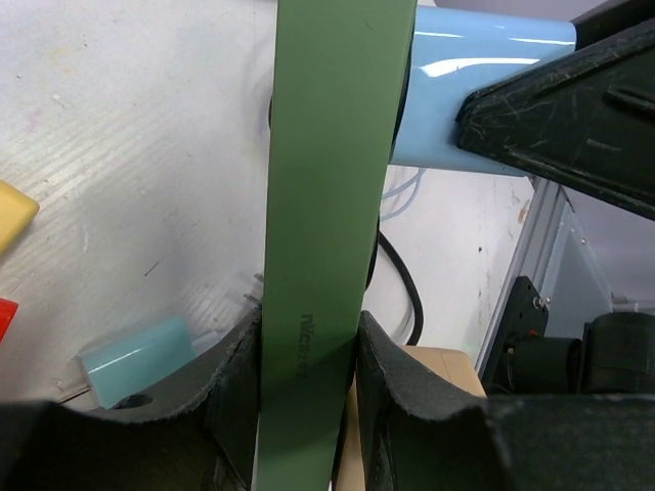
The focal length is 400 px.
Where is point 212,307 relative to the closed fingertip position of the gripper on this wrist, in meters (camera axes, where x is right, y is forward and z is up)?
(-0.059, 0.071, -0.008)

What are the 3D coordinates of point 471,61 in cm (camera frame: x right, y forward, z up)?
(3.4, 9.9, 4.7)

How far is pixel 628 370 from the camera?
0.967 ft

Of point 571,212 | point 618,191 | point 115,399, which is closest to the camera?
point 618,191

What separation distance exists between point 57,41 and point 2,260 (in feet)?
0.35

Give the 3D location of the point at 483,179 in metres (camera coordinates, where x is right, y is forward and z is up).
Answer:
(0.163, 0.434, 0.076)

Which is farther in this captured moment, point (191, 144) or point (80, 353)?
point (191, 144)

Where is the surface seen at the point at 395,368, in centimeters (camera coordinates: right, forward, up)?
(1.4, 8.9, -2.7)

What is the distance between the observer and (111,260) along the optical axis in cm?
19.0

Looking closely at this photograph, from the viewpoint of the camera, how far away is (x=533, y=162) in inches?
4.16

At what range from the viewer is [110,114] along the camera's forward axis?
198 millimetres

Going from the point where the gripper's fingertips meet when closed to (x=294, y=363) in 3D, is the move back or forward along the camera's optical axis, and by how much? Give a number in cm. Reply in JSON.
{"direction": "back", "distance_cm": 3.1}

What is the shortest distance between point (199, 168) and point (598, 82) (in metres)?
0.19

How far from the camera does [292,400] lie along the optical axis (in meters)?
0.12

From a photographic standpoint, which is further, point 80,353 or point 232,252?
point 232,252

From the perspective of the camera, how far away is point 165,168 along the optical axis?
0.21 meters

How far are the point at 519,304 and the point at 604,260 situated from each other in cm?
29.1

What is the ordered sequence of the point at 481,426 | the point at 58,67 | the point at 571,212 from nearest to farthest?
the point at 481,426
the point at 58,67
the point at 571,212

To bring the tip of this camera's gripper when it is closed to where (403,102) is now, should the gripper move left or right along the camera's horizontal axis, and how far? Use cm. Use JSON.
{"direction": "right", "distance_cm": 2.6}

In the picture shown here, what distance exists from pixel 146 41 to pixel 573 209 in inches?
22.94

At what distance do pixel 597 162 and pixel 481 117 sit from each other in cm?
3.3

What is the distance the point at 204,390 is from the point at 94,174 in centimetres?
15.7

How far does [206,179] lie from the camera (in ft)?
0.74

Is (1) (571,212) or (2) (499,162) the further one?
(1) (571,212)

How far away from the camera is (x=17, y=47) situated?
177mm

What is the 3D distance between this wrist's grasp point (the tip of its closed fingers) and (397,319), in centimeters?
18.0

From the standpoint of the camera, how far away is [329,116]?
8.7 centimetres
